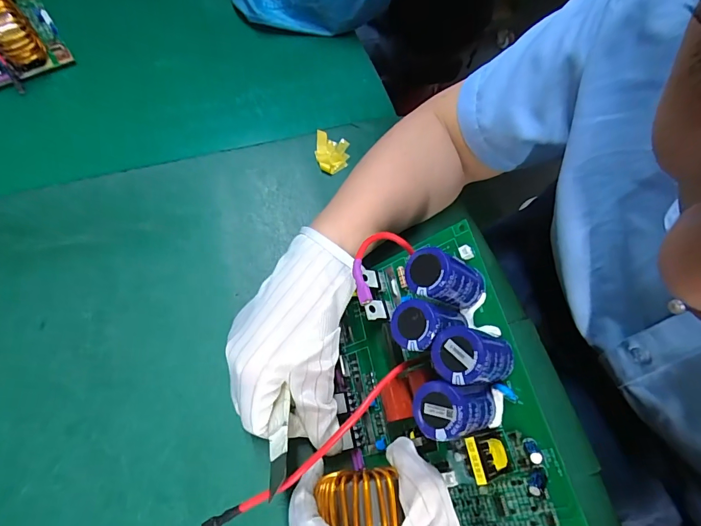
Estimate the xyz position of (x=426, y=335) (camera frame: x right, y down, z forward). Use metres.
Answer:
(0.043, 0.040, 0.219)

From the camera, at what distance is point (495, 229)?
47.7cm

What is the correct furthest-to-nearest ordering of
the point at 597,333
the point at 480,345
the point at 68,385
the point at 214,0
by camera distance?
the point at 214,0 > the point at 597,333 > the point at 68,385 > the point at 480,345

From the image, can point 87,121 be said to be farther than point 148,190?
Yes

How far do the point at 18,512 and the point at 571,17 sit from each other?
19.87 inches

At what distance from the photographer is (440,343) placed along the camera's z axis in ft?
0.699

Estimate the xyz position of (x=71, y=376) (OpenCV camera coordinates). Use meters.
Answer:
(-0.218, 0.088, 0.306)

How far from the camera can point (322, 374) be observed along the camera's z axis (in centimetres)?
26.0

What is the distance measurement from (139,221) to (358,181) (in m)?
0.213

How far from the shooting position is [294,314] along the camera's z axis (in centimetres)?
24.9

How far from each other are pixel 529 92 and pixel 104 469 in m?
0.411

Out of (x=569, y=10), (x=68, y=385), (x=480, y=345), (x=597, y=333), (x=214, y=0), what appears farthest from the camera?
(x=214, y=0)

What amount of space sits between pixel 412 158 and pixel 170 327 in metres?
0.244

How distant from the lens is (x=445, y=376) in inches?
8.21

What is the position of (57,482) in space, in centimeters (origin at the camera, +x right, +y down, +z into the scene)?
(-20.6, 15.4, 27.5)

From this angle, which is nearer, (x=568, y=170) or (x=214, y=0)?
(x=568, y=170)

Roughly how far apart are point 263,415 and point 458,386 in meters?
0.125

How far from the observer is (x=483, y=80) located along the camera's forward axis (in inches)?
12.60

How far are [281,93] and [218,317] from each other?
0.274 metres

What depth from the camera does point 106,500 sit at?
10.70 inches

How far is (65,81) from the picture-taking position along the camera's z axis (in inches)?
17.65

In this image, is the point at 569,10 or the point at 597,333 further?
the point at 597,333

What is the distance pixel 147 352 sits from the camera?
317mm
